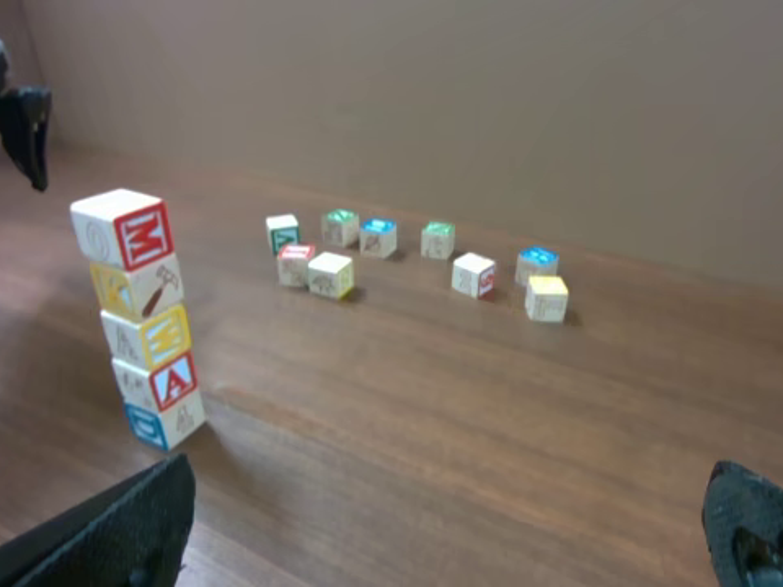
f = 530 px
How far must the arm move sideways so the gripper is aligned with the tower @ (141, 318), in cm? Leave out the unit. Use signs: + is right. -16.2
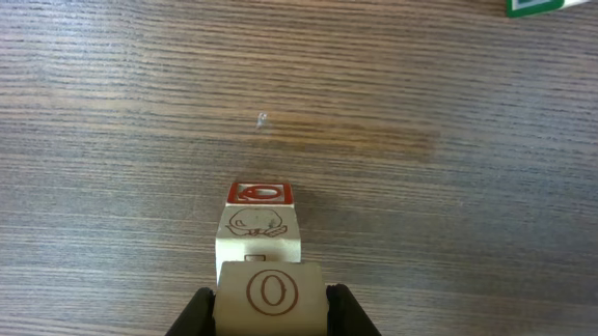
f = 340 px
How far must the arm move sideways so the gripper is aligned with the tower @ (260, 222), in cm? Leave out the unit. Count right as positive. -0.4
